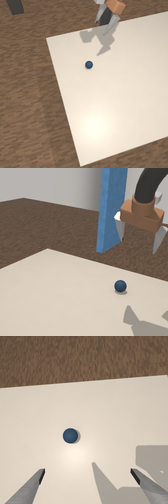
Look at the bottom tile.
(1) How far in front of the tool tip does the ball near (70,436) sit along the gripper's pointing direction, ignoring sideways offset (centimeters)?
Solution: around 17.4cm
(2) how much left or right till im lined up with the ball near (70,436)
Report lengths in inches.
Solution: left: 1.1in
